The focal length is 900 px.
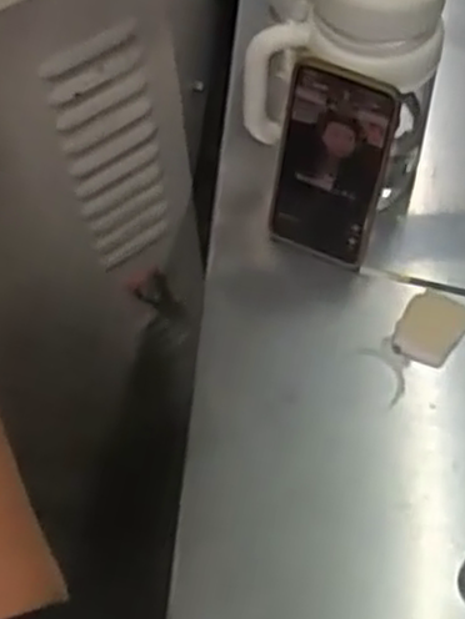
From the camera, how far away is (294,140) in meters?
0.634

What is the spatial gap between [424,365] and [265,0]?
0.394 meters

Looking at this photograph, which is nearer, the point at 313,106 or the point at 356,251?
the point at 313,106

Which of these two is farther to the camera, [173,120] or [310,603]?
[173,120]

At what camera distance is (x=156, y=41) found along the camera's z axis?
2.252ft

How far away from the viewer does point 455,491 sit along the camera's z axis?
1.974 ft

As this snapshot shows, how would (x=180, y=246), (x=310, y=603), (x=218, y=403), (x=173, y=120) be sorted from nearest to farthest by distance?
(x=310, y=603), (x=218, y=403), (x=173, y=120), (x=180, y=246)

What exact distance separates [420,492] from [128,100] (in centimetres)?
37.8

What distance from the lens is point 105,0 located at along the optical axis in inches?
24.13

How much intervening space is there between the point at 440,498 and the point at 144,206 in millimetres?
411

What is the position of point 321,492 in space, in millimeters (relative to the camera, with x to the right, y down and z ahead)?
(59, 116, 610)

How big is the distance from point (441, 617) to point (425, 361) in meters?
0.166

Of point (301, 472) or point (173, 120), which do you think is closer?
point (301, 472)

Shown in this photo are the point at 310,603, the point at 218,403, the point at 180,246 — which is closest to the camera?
the point at 310,603

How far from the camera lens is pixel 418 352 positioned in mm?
648

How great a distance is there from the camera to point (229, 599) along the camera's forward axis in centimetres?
58.3

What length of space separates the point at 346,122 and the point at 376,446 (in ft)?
0.718

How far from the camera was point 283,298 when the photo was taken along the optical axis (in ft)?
2.253

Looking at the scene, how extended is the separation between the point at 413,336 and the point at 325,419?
0.289ft

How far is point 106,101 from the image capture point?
2.351ft

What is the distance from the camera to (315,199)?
658 mm

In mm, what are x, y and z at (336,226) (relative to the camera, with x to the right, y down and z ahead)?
(77, -61, 663)

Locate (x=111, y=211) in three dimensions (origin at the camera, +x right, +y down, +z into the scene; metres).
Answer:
(-0.110, -0.091, 0.843)
